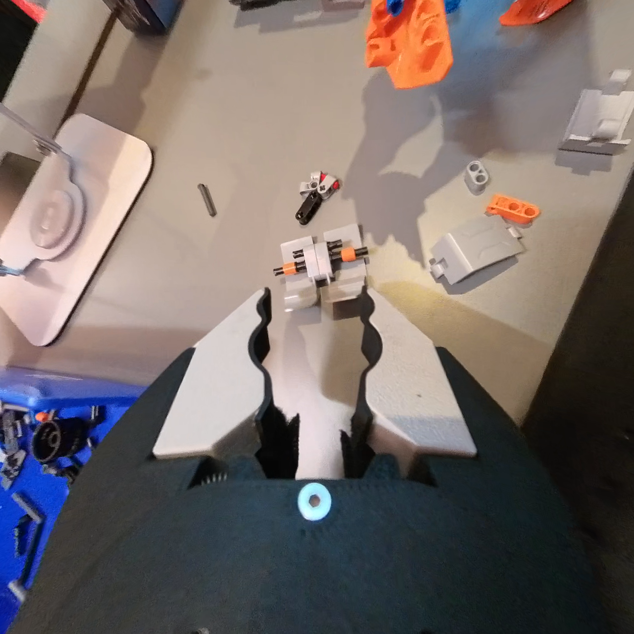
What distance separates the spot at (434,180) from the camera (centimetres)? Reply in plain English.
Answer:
The spot at (434,180) lies at roughly 16.7 centimetres from the camera.
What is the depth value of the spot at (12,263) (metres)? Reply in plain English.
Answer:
The z-distance from the camera to the spot at (12,263) is 0.292 metres.
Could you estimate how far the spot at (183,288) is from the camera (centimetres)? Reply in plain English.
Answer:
The spot at (183,288) lies at roughly 21.8 centimetres from the camera.
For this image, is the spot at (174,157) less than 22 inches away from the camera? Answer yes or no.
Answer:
Yes
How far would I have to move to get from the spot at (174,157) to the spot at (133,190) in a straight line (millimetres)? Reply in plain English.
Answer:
In the real scene, the spot at (174,157) and the spot at (133,190) are separated by 51 millimetres, point to point.
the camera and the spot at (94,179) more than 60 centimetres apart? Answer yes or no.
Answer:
No
